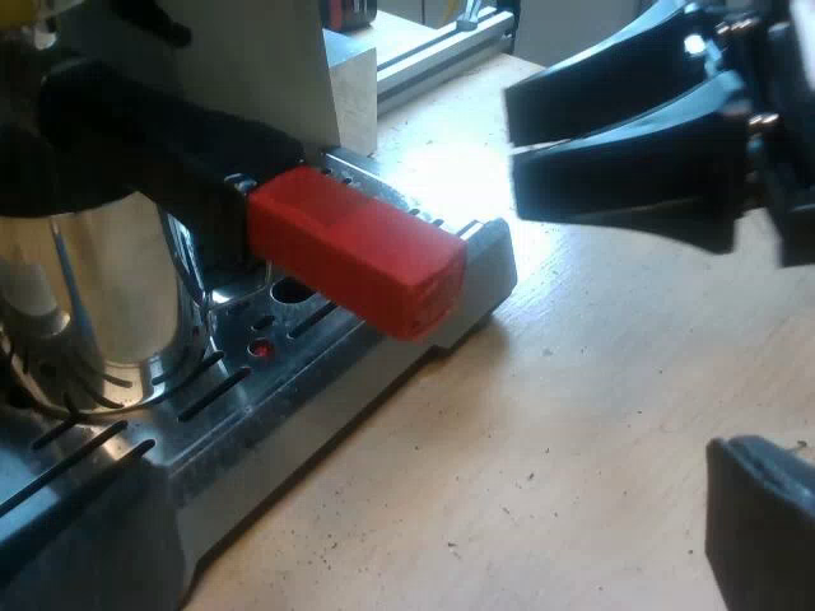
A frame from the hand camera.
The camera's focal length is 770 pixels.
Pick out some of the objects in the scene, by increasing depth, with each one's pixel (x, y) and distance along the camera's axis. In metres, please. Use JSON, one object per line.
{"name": "stainless steel cup", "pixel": [99, 311], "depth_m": 0.276}
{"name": "silver espresso machine", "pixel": [163, 382], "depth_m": 0.310}

